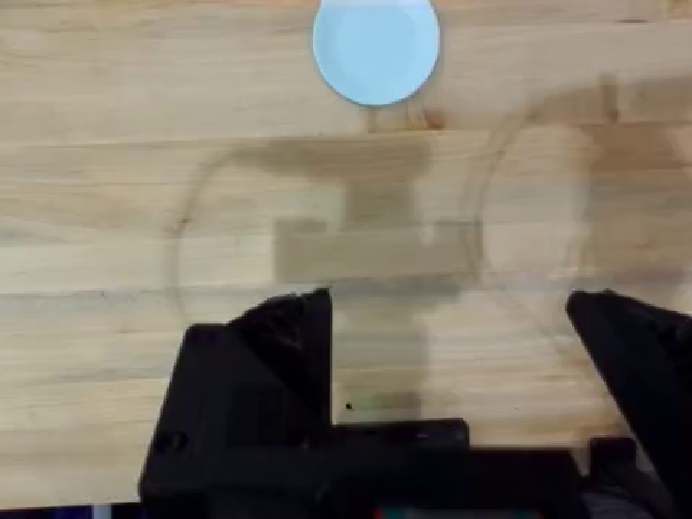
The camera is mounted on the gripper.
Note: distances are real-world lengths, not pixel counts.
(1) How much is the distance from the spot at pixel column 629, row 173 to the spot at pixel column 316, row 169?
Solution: Around 30.1 cm.
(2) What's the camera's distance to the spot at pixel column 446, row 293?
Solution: Around 52.0 cm.
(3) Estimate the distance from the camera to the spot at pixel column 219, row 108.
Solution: Around 48.7 cm.
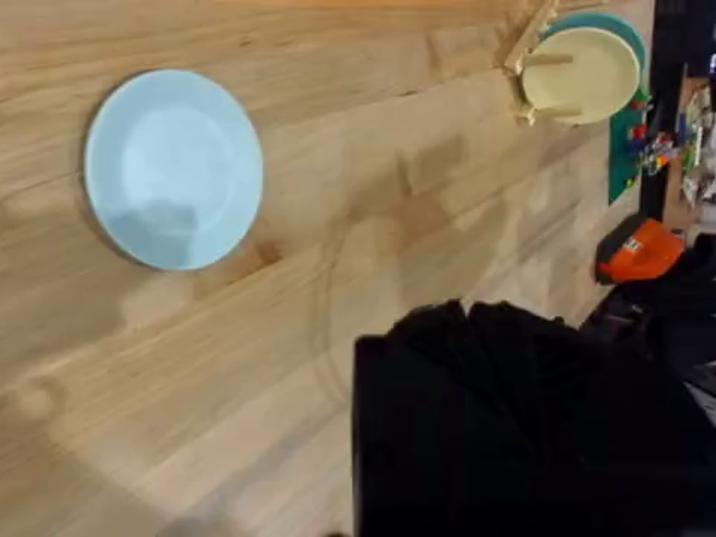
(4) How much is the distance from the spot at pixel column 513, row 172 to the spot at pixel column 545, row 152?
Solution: Around 8.9 cm.
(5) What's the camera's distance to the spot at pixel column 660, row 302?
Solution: Around 176.5 cm.
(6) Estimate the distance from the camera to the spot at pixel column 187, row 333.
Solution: Around 34.2 cm.
